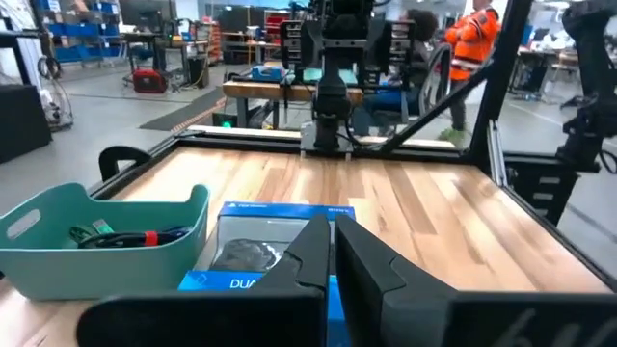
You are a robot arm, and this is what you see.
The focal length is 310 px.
For this image, determine the depth of the surface at (248, 234). Tell me briefly.
Answer:
The depth at the surface at (248, 234) is 37.1 centimeters.
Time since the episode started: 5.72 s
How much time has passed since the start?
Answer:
5.72 seconds
distance from camera to the bin at pixel (57, 253)? Use a full sentence.
Answer:
Along the camera's viewing axis, the bin at pixel (57, 253) is 29.4 centimeters out.
For the log: distance between the surface at (16, 250) and the bin at pixel (57, 253)? Use a full sentence.
Answer:
In the real scene, the surface at (16, 250) and the bin at pixel (57, 253) are separated by 3.4 centimeters, point to point.
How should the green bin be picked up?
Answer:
Grip it by the rim and keep it level so its contents don't spill.
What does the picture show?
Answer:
A black gripper reaches over a wooden table holding a green bin of cables and a blue box, with robot arms and people in a workshop behind.
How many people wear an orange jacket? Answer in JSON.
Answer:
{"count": 1}
